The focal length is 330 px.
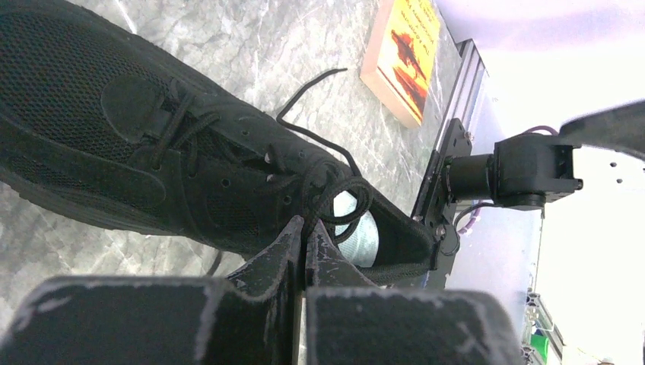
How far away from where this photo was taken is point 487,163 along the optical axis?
421 mm

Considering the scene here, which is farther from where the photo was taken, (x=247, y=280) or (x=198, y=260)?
(x=198, y=260)

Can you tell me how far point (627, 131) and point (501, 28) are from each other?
0.320 meters

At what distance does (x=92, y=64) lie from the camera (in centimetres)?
13.3

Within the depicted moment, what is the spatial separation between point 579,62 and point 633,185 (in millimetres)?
334

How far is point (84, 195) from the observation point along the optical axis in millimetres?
139

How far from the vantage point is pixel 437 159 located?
0.469 m

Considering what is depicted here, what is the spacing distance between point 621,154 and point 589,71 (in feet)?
1.033

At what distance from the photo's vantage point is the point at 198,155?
0.497 feet

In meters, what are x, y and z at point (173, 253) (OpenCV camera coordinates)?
(-0.096, 0.045, 0.211)

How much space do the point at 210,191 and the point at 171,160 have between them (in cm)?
2.2

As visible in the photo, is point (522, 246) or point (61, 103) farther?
point (522, 246)

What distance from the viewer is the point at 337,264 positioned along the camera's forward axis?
9.1cm

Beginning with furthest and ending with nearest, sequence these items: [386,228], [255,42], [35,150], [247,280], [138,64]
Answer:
1. [255,42]
2. [386,228]
3. [138,64]
4. [35,150]
5. [247,280]

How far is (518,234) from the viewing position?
2.339 ft

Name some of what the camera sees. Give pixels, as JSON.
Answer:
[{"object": "pale insole", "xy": [357, 231]}, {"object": "thin black laces", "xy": [335, 194]}]

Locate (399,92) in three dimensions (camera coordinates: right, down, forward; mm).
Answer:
(89, -105, 375)

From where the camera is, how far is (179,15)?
22.4 centimetres
